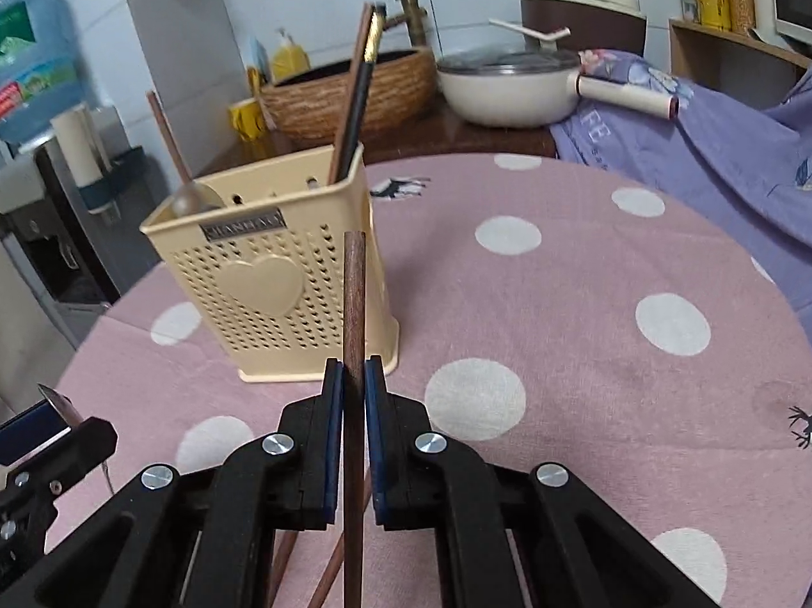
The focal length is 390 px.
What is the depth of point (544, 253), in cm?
34.8
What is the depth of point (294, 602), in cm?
15.7
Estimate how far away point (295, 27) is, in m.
0.97
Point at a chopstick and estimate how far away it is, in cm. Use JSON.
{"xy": [372, 23], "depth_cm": 21.0}
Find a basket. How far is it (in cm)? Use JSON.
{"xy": [258, 265], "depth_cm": 22.9}
